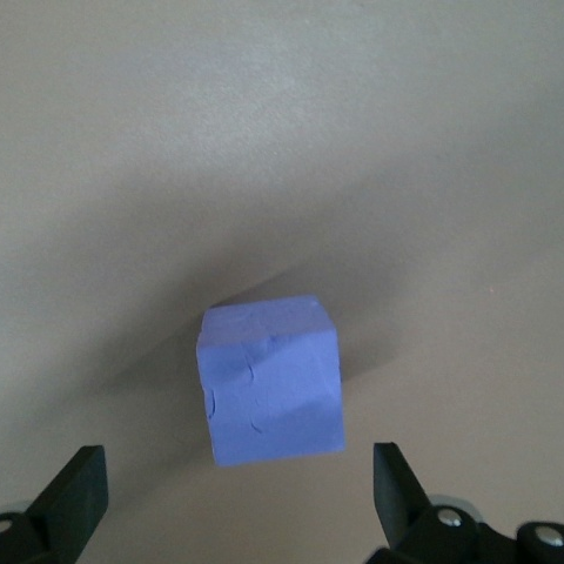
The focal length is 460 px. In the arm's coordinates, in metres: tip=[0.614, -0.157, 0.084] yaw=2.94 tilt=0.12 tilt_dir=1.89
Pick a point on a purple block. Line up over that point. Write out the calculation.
Purple block: pixel (266, 353)
Going straight down, the gripper lands at: (240, 411)
Offset right in the image ≈ 0.011 m
Offset up in the image ≈ 0.026 m
Image right, in the arm's axes = (cos(yaw), sin(yaw)) = (cos(2.94), sin(2.94)) = (-0.980, 0.200)
Image up, in the arm's axes = (-sin(yaw), cos(yaw)) = (-0.200, -0.980)
Move = offset right · image right + offset up · image up = 0.011 · (-0.980, 0.200) + 0.026 · (-0.200, -0.980) = (-0.016, -0.023) m
Goal = tip + move = (0.614, -0.157) + (-0.016, -0.023) = (0.598, -0.180) m
Distance to move = √((-0.016)² + (-0.023)²) = 0.028 m
Already lined up (within 0.02 m)? 0.028 ≥ 0.02, so no
